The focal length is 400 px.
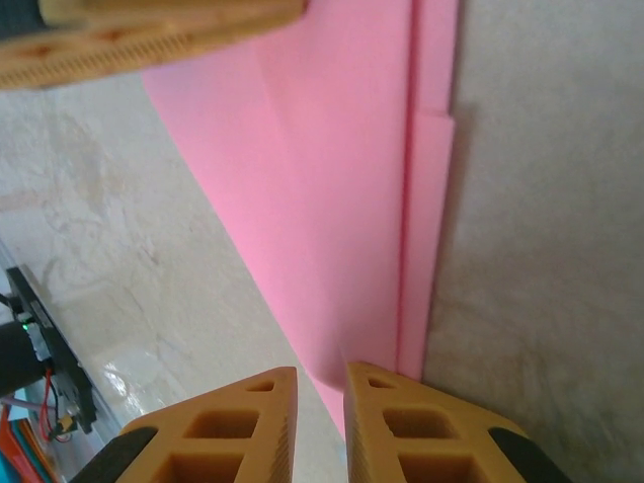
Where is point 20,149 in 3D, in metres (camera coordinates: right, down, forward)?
(-0.201, -0.061, 0.262)

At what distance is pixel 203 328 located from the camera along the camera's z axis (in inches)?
5.68

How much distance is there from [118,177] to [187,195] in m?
0.053

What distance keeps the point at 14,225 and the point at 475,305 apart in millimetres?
430

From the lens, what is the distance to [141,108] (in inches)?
5.08

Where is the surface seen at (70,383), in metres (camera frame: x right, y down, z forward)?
(-0.215, 0.121, 0.338)

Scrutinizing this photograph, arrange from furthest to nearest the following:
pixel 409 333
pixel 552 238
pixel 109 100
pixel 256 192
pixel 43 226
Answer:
pixel 43 226 → pixel 109 100 → pixel 256 192 → pixel 409 333 → pixel 552 238

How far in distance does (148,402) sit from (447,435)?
20.3 centimetres

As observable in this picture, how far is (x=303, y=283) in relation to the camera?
0.313 feet

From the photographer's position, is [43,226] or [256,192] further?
[43,226]

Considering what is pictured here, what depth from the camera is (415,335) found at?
0.251ft

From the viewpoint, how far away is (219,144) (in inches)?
4.07

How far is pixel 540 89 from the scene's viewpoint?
5.2 cm

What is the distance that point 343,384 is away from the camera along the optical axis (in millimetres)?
96

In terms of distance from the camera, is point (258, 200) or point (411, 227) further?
point (258, 200)

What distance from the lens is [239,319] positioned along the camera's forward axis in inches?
4.88

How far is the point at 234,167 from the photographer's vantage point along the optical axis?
0.102 meters

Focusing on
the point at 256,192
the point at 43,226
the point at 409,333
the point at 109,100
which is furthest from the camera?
the point at 43,226

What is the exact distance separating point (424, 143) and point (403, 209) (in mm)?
12

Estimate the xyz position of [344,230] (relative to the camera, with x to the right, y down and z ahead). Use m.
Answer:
(0.005, -0.002, 0.081)

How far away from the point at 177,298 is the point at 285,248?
2.92 inches

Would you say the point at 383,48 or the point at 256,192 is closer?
the point at 383,48

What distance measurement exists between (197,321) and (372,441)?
10.0 cm
